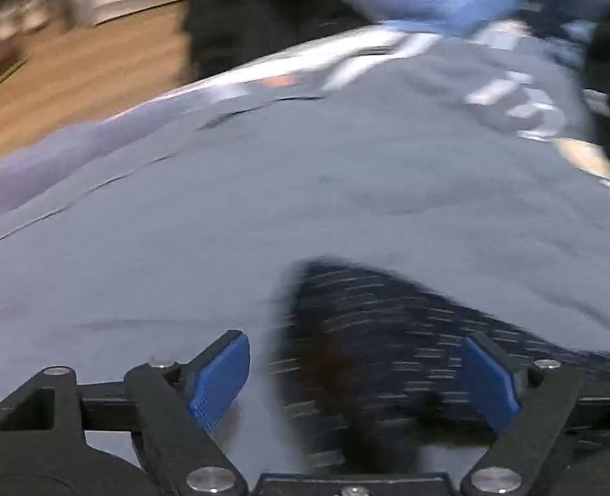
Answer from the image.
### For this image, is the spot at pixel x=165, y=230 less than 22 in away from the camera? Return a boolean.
true

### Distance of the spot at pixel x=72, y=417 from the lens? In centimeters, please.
I'd estimate 7.7 cm.

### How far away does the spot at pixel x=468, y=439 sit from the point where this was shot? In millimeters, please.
Somewhere near 178 mm.

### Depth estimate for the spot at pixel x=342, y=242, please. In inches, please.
10.0 in.

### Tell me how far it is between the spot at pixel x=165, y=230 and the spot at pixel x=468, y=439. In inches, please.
Around 6.7 in.

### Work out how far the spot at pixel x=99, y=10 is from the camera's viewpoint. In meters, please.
I'd estimate 1.336 m.

